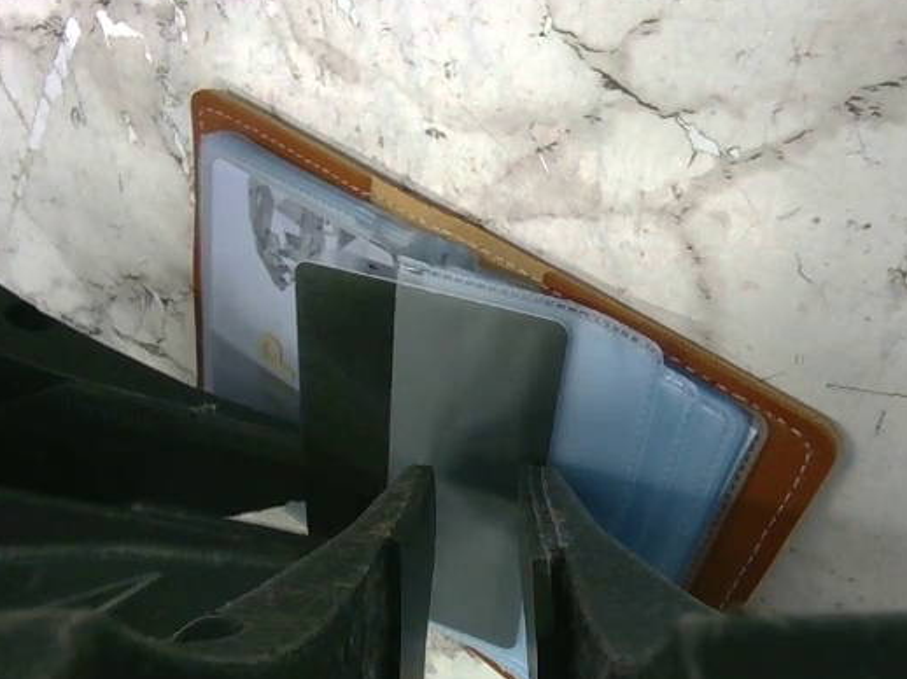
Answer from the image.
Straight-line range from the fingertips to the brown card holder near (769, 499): 5.4 cm.
